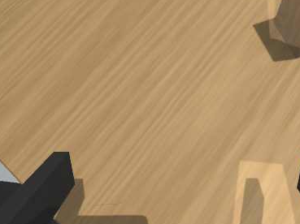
Prompt: Need depth of the spot at pixel <159, 158> from the camera. Answer in cm. Roughly is fine.
Response: The spot at pixel <159, 158> sits about 17 cm away.

Prompt: Need depth of the spot at pixel <201, 6> from the camera. Answer in cm. Roughly is fine.
Response: The spot at pixel <201, 6> sits about 21 cm away.

Prompt: Need depth of the spot at pixel <122, 63> from the camera. Answer in cm. Roughly is fine.
Response: The spot at pixel <122, 63> sits about 21 cm away.

Prompt: Need depth of the spot at pixel <46, 47> from the camera. Answer in cm. Roughly is fine.
Response: The spot at pixel <46, 47> sits about 24 cm away.

Prompt: Need depth of the spot at pixel <10, 58> from the camera. Answer in cm. Roughly is fine.
Response: The spot at pixel <10, 58> sits about 24 cm away.

